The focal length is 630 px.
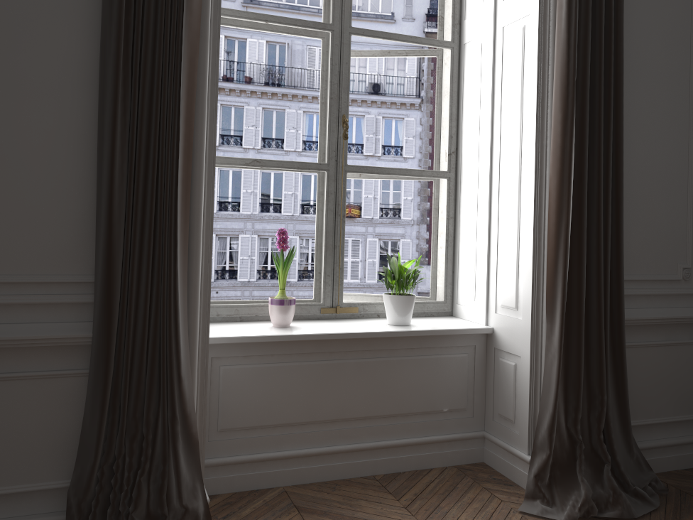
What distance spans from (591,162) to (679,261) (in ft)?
2.74

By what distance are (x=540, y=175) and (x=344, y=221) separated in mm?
1014

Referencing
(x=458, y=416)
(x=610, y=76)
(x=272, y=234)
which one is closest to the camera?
(x=610, y=76)

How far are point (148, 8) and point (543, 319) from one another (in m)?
2.14

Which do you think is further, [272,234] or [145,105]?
[272,234]

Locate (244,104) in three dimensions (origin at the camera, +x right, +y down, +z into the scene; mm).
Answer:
(-983, -1501, 5942)

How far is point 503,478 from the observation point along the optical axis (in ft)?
10.2

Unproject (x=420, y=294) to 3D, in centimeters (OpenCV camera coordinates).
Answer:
(76, 35, 647)

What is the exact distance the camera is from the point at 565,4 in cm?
280

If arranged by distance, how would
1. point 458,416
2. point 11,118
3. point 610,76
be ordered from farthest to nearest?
point 458,416
point 610,76
point 11,118

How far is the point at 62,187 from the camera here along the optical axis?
2.20 meters

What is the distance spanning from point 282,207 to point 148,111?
3905mm

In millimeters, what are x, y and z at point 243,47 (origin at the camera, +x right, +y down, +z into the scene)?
(-990, -2041, 5899)

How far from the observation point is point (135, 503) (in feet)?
7.13

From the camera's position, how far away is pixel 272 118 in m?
6.03

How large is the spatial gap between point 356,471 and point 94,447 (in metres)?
1.31

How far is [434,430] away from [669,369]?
124 centimetres

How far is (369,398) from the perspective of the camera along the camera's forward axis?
307 cm

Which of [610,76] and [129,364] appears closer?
[129,364]

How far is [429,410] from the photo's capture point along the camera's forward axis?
126 inches

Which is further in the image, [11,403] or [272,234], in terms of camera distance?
[272,234]

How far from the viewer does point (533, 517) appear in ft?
8.91

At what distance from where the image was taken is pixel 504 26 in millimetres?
3123
